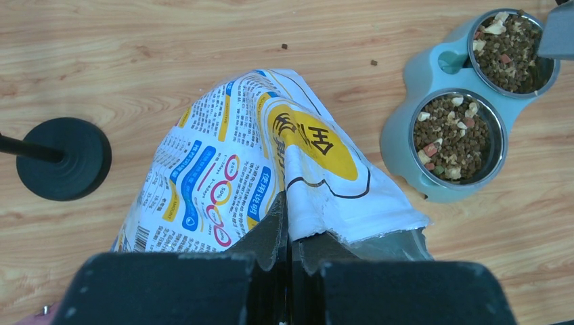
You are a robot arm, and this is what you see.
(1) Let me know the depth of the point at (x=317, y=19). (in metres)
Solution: 0.439m
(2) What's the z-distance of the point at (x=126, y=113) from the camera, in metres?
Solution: 0.398m
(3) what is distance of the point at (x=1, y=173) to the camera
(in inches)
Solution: 14.7in
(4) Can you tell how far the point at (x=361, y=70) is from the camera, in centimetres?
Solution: 43.3cm
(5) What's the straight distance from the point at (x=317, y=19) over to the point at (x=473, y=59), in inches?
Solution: 8.8in
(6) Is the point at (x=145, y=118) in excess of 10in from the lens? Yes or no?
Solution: yes
